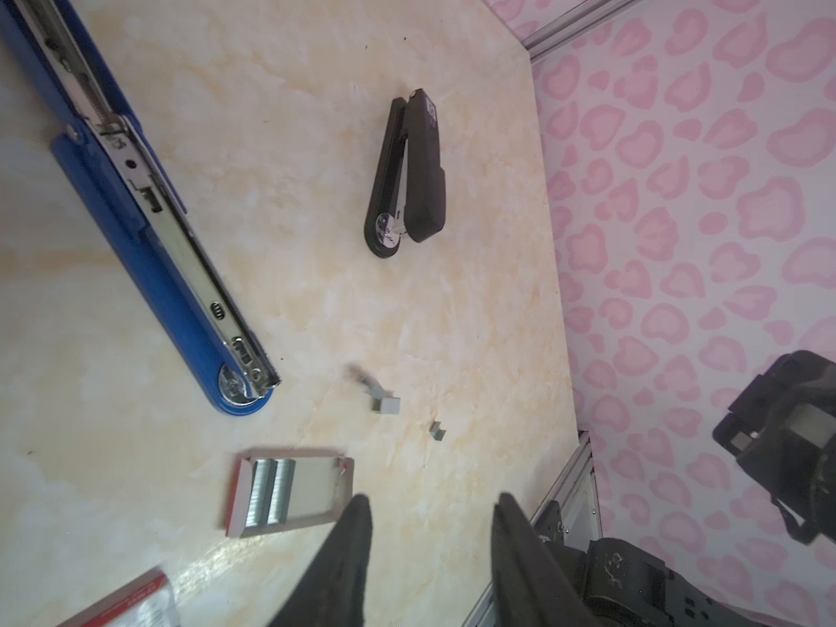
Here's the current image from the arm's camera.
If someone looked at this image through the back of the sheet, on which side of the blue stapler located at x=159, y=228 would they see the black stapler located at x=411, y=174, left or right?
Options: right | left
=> left
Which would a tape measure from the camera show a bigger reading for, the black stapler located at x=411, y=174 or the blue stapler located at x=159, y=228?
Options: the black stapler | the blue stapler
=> the black stapler
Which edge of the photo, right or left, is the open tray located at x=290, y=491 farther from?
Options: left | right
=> right
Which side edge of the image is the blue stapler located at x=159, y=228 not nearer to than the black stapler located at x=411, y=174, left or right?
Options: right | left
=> right
